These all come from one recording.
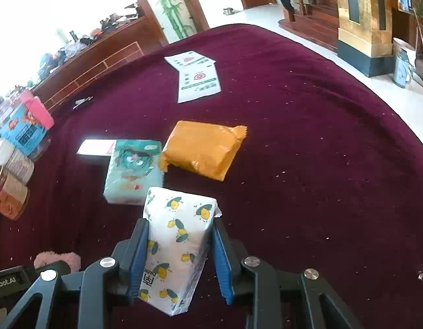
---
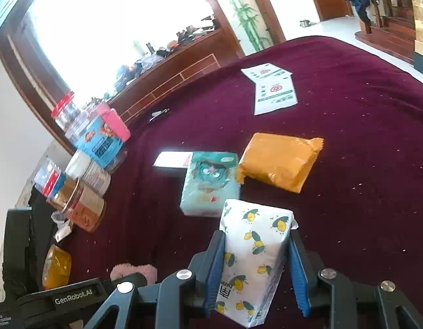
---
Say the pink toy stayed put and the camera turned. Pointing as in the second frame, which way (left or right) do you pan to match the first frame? Right.
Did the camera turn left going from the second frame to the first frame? No.
